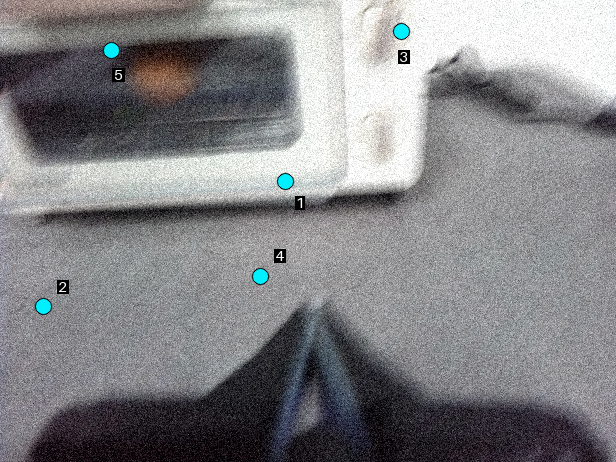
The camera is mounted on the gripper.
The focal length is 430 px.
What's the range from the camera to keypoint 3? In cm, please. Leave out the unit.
30.1
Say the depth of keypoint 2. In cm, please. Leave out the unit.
31.2
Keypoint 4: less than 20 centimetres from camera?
no
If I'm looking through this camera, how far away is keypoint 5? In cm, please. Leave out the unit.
31.0
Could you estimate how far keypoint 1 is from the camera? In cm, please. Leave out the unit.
37.2
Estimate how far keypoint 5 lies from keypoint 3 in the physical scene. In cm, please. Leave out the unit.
20.5
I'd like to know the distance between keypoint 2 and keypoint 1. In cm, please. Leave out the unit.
20.3
